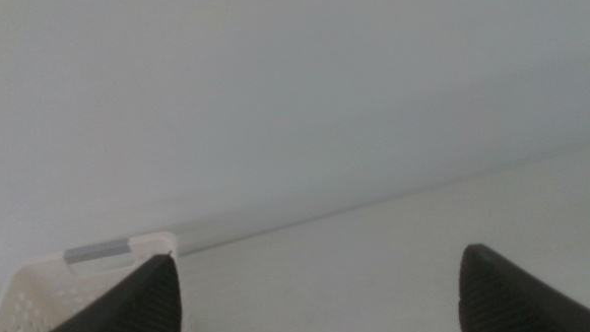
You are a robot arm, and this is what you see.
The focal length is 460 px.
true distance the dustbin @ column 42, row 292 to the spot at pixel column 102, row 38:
11.7in
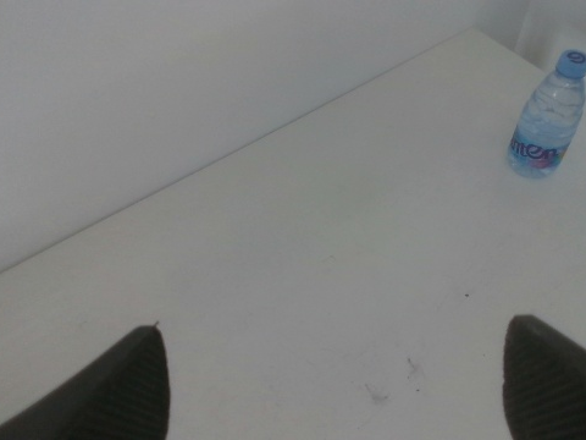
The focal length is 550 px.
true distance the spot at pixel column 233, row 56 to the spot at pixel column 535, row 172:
14.9in
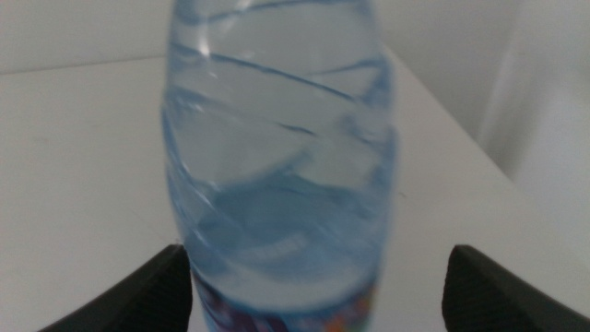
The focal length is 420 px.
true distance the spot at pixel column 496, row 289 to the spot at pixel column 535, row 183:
14.3in
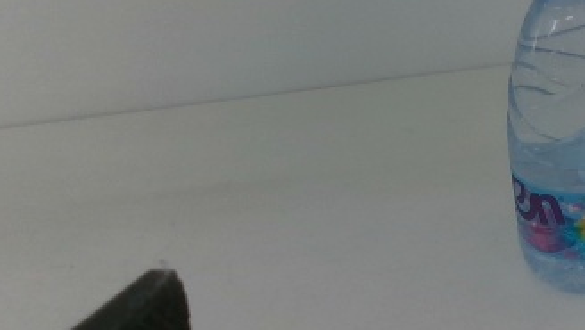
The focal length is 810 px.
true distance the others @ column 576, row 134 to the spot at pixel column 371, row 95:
11.4in
